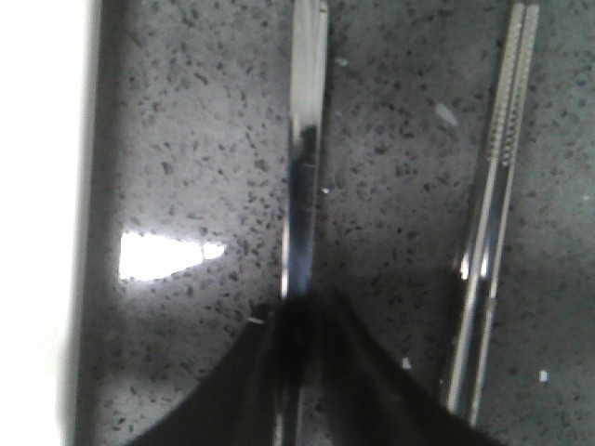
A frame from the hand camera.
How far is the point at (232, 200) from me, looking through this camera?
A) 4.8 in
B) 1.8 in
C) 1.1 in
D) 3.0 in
A
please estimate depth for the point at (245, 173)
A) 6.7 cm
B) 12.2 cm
B
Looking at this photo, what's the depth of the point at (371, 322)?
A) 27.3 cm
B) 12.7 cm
B
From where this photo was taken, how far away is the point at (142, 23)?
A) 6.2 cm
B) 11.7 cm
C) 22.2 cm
B
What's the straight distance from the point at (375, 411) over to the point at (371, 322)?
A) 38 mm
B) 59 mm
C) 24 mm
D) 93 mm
B
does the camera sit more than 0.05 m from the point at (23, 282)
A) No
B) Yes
B
